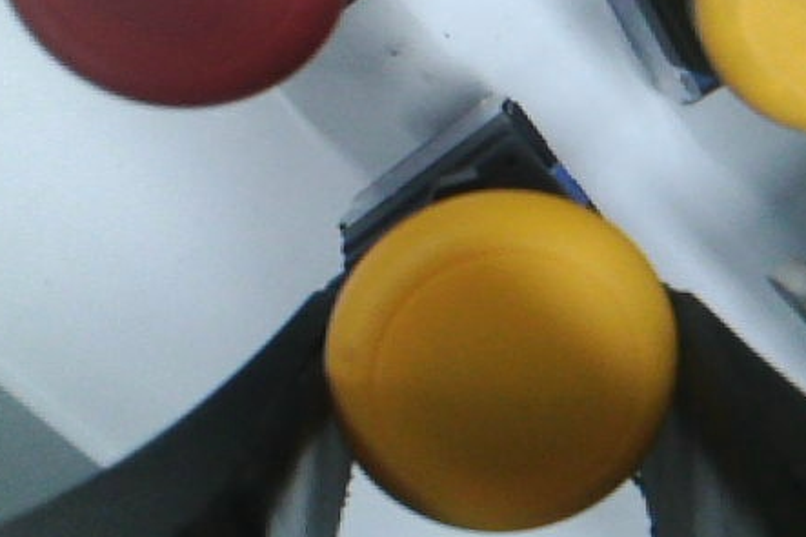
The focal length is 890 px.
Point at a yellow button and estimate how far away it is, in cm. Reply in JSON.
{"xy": [501, 352], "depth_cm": 10.0}
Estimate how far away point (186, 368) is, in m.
0.185
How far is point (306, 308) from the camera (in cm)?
11.7
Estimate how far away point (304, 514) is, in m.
0.095
